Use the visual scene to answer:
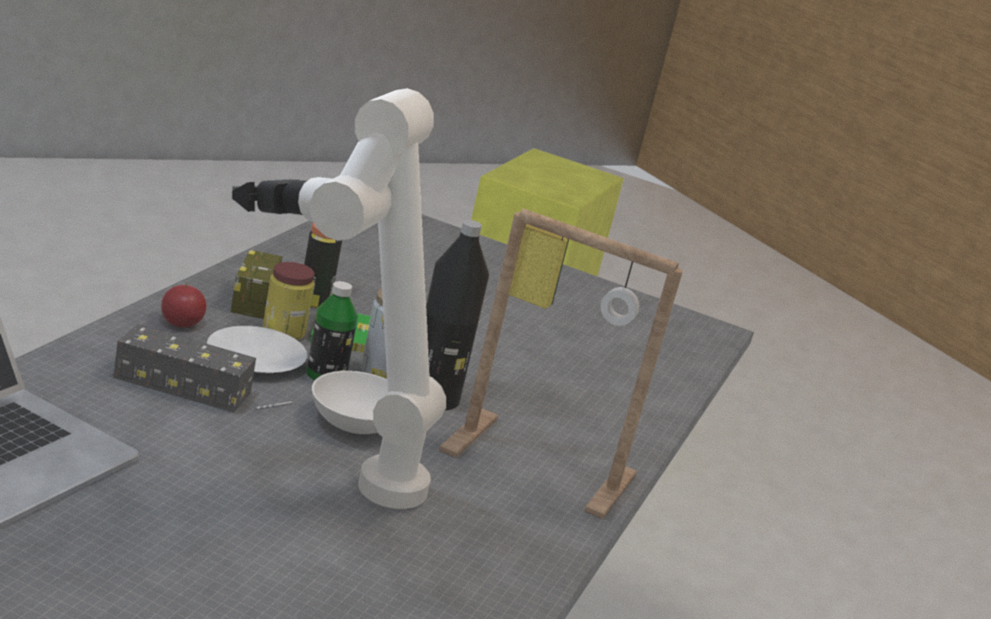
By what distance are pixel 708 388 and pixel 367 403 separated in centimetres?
69.5

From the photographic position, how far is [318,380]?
2.082 m

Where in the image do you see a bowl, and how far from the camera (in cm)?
(349, 399), 212.3 cm

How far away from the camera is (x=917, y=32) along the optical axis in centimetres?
537.0

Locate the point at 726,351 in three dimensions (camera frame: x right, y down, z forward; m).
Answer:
(0.457, 0.084, 2.660)

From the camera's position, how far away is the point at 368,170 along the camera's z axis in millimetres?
1701

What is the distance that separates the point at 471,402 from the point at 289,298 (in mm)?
380

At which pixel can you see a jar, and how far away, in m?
[289,299], 2.246 m

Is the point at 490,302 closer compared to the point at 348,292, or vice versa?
the point at 348,292

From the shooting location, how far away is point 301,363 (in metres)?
2.182

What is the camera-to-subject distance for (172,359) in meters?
2.018

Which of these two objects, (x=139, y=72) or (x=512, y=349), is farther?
(x=139, y=72)

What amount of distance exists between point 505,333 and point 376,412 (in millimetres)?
695

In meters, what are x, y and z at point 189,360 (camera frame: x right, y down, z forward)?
(-0.460, 0.076, 2.017)

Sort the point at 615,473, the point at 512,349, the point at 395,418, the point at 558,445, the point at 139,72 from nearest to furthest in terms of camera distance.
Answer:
the point at 395,418 < the point at 615,473 < the point at 558,445 < the point at 512,349 < the point at 139,72

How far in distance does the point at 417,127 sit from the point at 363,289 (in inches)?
34.10

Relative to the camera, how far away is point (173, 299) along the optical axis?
7.262 ft

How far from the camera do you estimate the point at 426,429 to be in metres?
1.852

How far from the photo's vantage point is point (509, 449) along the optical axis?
2113 millimetres
